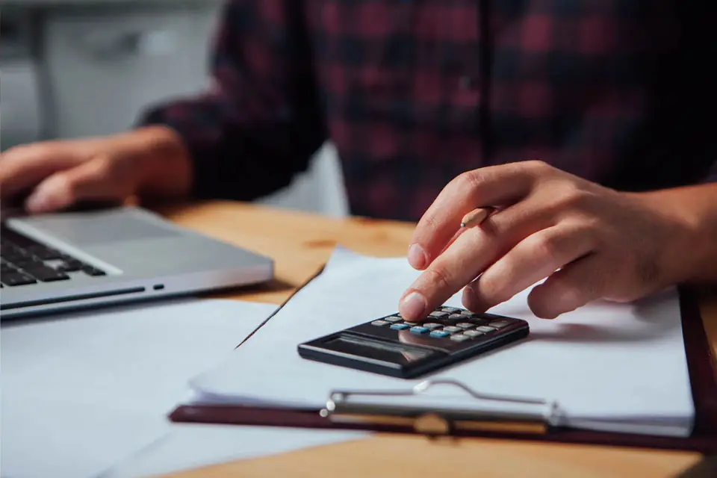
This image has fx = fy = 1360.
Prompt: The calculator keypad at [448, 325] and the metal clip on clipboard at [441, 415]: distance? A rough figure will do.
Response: Around 10cm.

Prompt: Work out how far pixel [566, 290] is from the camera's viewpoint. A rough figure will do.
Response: 69cm.

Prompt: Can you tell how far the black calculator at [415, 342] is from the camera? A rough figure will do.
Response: Roughly 62cm.

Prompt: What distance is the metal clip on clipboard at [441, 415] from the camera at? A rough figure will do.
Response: Close to 56cm.

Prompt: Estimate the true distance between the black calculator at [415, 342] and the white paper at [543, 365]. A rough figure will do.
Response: 6cm

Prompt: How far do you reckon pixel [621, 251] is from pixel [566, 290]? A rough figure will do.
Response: Approximately 5cm.

